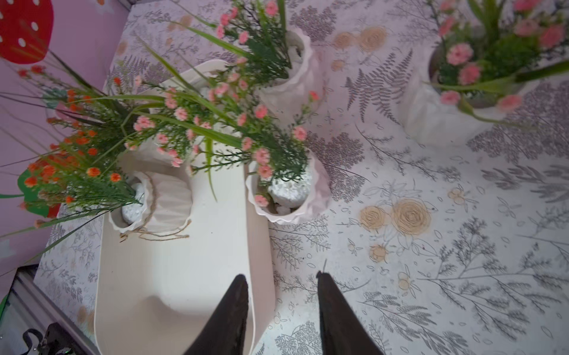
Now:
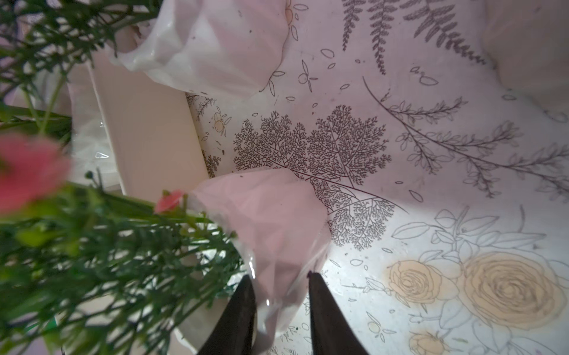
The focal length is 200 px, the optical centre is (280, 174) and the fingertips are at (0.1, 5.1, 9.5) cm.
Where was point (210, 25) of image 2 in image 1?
[304, 86]
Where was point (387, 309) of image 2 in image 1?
[358, 235]
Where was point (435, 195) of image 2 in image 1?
[382, 174]
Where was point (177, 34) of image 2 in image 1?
[293, 86]
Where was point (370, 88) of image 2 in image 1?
[357, 127]
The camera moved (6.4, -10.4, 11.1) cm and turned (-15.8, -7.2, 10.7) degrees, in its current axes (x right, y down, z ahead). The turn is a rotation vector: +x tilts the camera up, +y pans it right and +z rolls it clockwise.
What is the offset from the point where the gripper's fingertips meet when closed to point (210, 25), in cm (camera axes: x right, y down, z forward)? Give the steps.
Same point in image 1: (304, 86)
Lens distortion: small
With the camera's turn undone = (304, 86) rotated by (15.8, 7.2, -10.7) degrees = (311, 0)
Shift in x = 311 - 210 = 101 px
Pixels from centre = 311 - 280 = 31 px
Depth = (focal length · move right - pixels from centre · move ahead) / shift = (200 · 6.4 - 31 · 11.1) / 101 = (1280 - 344.1) / 101 = 935.9 / 101 = 9.3 cm
Right of the camera ≈ -3.3 cm
Down from the camera ≈ -6.5 cm
Offset = (right, down, depth) - fingertips = (-3.3, -6.5, 9.3) - (0.1, 5.1, 9.5) = (-3.4, -11.6, -0.2) cm
Would the fingertips close on that exact spot? no
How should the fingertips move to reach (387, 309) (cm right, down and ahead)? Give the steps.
Same point in image 1: (358, 235)
Lens distortion: small
With the camera's turn undone = (358, 235) rotated by (15.8, 7.2, -10.7) degrees = (390, 162)
Shift in y = 162 - 309 = -147 px
Pixels from centre = 162 - 174 = -12 px
Depth = (focal length · move down - pixels from centre · move ahead) / shift = (200 · (-10.4) - (-12) · 11.1) / (-147) = (-2080 - (-133.2)) / (-147) = -1946.8 / (-147) = 13.2 cm
Right of the camera ≈ 7.0 cm
Down from the camera ≈ 8.4 cm
Offset = (right, down, depth) - fingertips = (7.0, 8.4, 13.2) - (0.1, 5.1, 9.5) = (6.9, 3.3, 3.7) cm
Would the fingertips close on that exact spot? no
